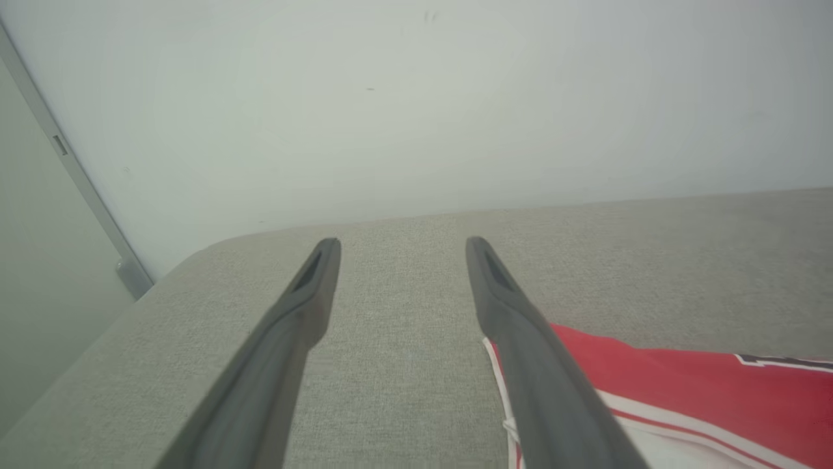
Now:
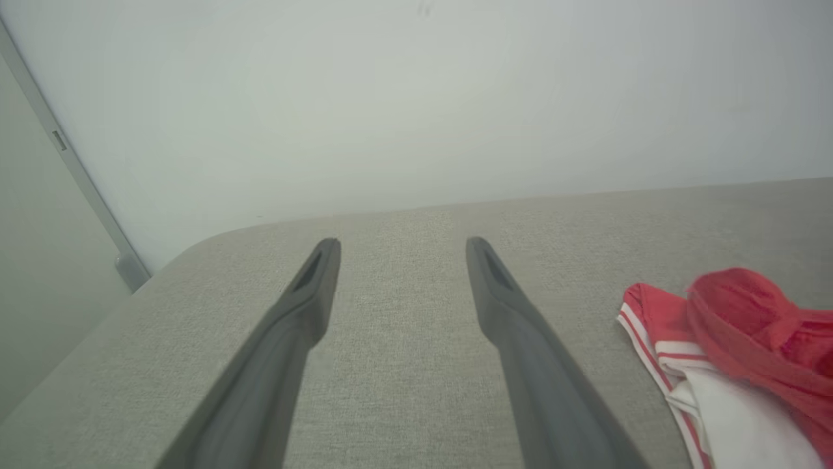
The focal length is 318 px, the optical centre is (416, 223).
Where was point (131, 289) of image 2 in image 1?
[134, 296]
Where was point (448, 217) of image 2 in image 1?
[454, 227]
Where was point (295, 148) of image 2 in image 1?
[298, 154]
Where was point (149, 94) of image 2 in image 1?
[151, 99]
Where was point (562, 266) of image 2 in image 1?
[574, 281]
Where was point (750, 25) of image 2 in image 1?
[761, 30]
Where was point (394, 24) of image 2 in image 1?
[399, 29]
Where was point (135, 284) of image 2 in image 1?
[137, 291]
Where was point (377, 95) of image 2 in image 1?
[381, 100]
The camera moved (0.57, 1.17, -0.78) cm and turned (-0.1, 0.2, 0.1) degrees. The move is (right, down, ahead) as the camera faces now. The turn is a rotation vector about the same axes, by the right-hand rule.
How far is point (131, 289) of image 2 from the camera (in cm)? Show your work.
Match in image 1: (134, 296)
Lens distortion: too large to triangulate
Estimated depth ≈ 71.4 cm
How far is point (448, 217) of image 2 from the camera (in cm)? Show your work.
Match in image 1: (454, 227)
Lens distortion: small
With the camera's turn undone = (454, 227) rotated by (0.1, -0.2, -0.1) degrees = (453, 226)
Parallax in y = 226 − 217 = 9 px, too small to triangulate
Estimated depth ≈ 41.9 cm
